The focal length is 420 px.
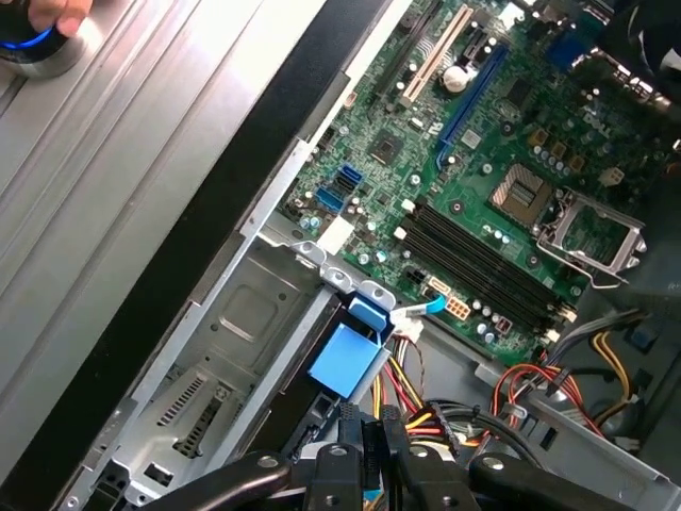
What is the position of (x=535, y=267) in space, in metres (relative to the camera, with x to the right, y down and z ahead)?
(0.155, 0.005, 0.332)

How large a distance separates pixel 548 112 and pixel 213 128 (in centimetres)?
26.6

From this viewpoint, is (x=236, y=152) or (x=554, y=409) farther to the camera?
(x=554, y=409)

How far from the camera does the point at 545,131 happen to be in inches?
12.90

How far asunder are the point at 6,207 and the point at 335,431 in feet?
1.00

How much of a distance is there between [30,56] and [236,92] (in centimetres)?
14.3

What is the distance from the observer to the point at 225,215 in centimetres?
15.8

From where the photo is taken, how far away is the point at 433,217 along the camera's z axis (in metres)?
0.32

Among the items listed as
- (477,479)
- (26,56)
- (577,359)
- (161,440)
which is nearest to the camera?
(477,479)

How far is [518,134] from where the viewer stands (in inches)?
13.02

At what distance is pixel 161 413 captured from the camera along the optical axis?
22.9cm

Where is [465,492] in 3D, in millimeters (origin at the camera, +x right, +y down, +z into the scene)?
(26, 48, 86)

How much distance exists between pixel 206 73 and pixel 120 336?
0.25 meters

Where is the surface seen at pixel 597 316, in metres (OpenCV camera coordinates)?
(0.214, 0.046, 0.347)

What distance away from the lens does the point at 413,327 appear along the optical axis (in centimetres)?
32.2

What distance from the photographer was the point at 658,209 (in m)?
0.33

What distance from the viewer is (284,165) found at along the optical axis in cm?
16.6

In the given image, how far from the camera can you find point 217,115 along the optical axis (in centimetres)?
32.9

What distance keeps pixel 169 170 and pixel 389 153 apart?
17.1 centimetres

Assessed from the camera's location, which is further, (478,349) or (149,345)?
(478,349)

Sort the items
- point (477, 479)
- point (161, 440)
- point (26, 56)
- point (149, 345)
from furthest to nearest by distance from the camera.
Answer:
point (26, 56) > point (161, 440) > point (149, 345) > point (477, 479)

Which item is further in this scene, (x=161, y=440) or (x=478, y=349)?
(x=478, y=349)

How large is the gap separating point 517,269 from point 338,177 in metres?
0.15
